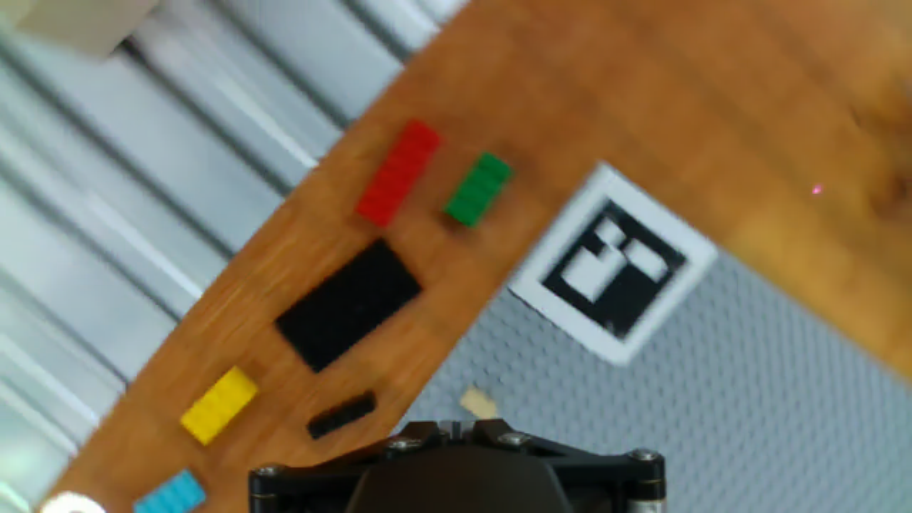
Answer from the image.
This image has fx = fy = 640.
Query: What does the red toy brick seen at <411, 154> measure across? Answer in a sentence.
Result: That'd be about 1.5 centimeters.
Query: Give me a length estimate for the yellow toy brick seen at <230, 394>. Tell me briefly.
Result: 3.6 centimeters end to end.
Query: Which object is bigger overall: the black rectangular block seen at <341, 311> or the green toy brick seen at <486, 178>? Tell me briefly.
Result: the black rectangular block
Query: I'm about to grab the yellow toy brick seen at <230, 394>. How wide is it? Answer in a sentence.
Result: It's about 1.6 centimeters across.
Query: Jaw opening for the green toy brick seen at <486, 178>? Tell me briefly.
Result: About 1.6 centimeters, judging by the image.
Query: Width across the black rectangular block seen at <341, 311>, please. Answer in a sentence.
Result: It's about 3.1 centimeters across.
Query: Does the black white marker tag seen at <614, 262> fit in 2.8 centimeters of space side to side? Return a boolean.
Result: false
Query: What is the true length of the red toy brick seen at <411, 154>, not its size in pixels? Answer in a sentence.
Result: It's 4.9 centimeters long.
